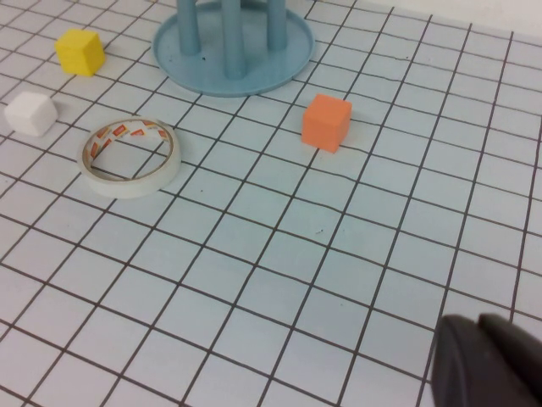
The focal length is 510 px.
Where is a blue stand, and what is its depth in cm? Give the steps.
Location: (215, 48)
Opposite edges: (152, 48), (313, 48)
Apparent span = 313 - 152 = 161 px
Real span ≈ 18.6 cm
Distance from the camera = focal length * real span / apparent span = 510 * 18.6 / 161 = 58.9 cm
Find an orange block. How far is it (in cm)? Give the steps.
Location: (326, 119)
Opposite edges: (318, 147), (332, 97)
Apparent span = sqrt((332 - 318)^2 + (147 - 97)^2) = 52 px
Real span ≈ 4.8 cm
Distance from the camera = focal length * real span / apparent span = 510 * 4.8 / 52 = 47.1 cm
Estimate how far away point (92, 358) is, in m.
0.365
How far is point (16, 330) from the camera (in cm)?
38.0
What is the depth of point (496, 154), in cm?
49.0
